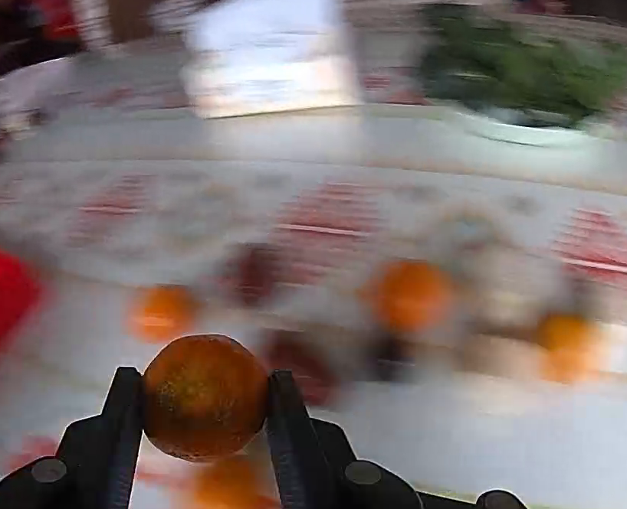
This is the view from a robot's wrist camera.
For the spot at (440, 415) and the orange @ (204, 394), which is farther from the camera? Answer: The spot at (440, 415), it's more distant.
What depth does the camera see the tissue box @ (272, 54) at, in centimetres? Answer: Looks like 37.9 cm.
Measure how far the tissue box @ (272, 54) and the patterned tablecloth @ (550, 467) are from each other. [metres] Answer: The distance is about 0.360 m.
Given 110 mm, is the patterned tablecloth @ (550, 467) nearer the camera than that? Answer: No.
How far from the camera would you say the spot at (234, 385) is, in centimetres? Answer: 10.7 cm from the camera.
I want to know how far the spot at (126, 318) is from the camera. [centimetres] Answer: 27.1 cm from the camera.
